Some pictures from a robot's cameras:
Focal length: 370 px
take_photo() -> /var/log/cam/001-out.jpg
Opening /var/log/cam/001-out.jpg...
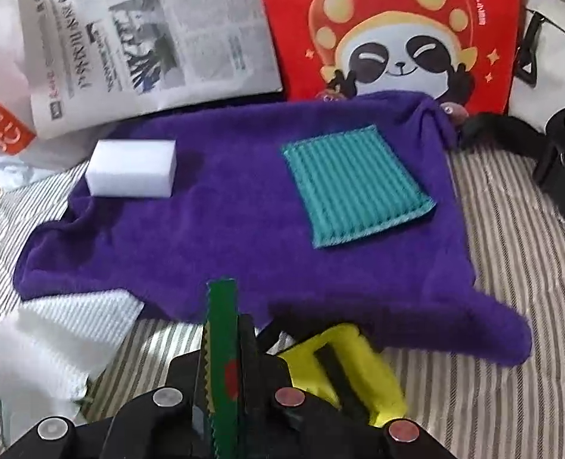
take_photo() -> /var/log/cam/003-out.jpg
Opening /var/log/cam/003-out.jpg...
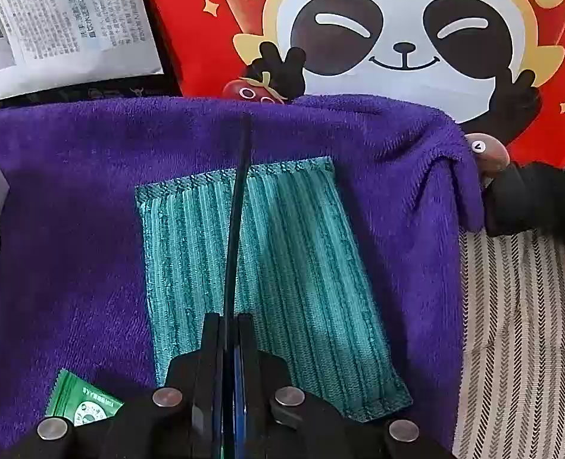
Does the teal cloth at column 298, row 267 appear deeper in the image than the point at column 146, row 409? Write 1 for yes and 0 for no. 1
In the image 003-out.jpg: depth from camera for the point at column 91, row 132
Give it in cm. 18.2 cm
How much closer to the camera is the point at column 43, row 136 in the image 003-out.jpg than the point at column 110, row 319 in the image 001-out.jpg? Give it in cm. 3.8 cm
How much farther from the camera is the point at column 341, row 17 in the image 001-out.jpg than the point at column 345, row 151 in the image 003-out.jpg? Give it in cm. 11.2 cm
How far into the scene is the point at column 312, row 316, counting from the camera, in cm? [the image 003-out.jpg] 12.9 cm
